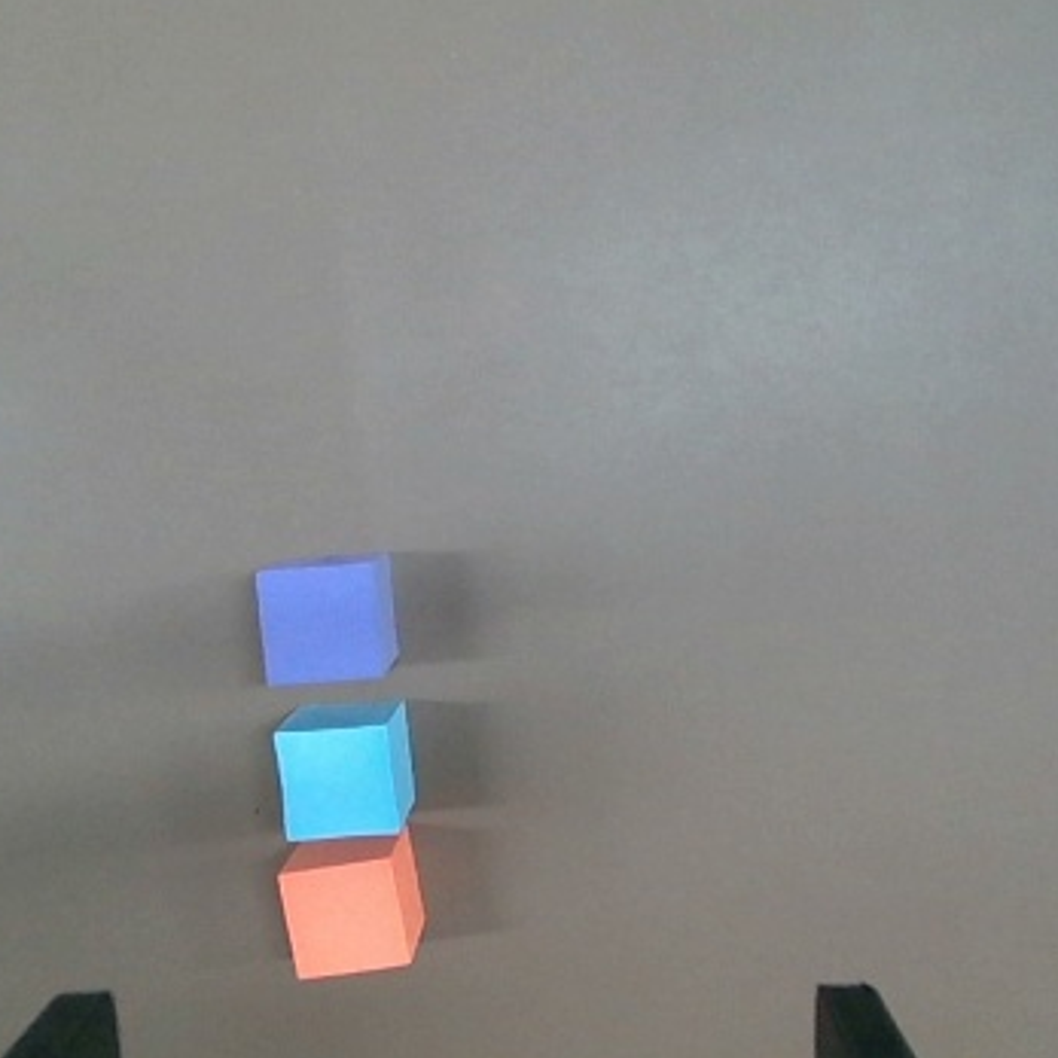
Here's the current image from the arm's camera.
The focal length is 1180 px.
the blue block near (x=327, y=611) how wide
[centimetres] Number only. 6.9
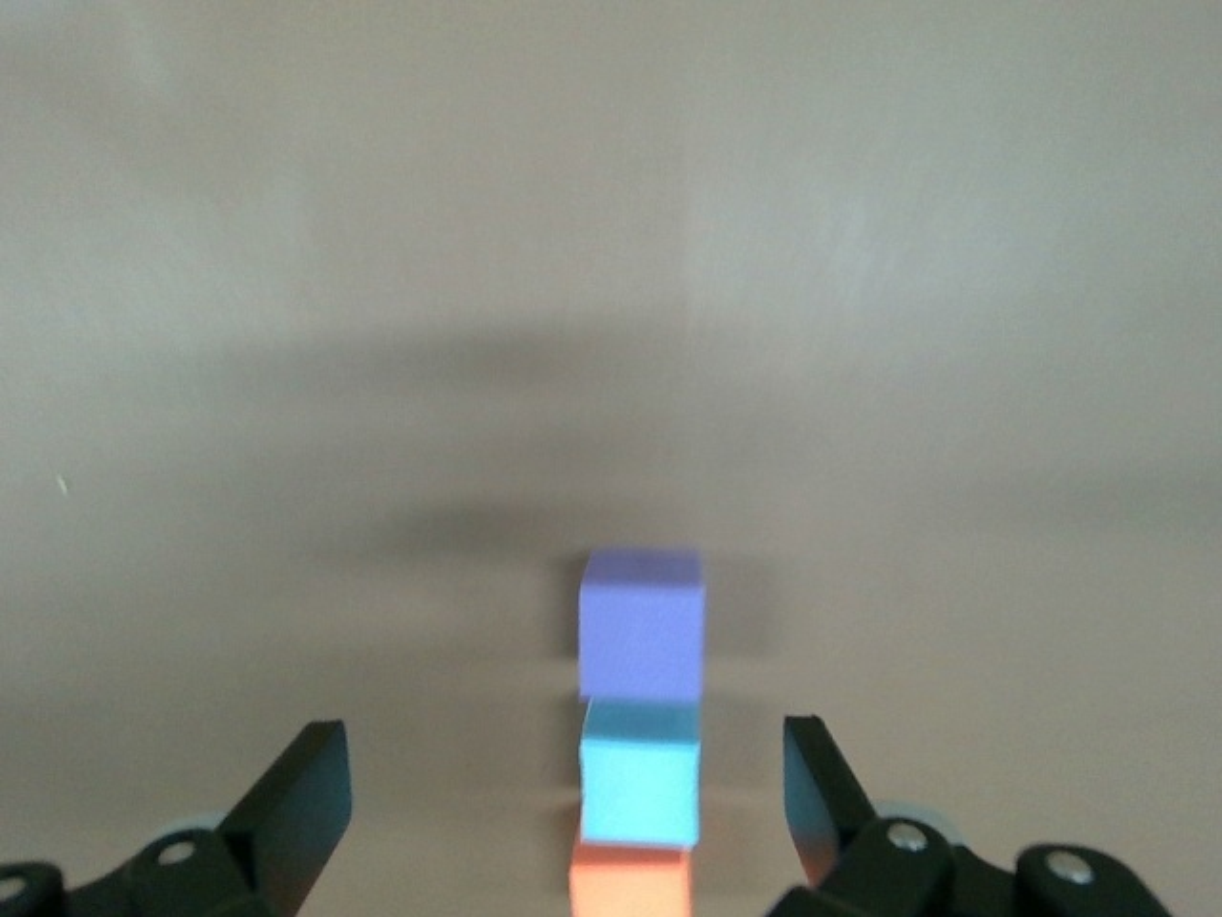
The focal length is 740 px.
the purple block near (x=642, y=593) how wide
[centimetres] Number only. 6.2
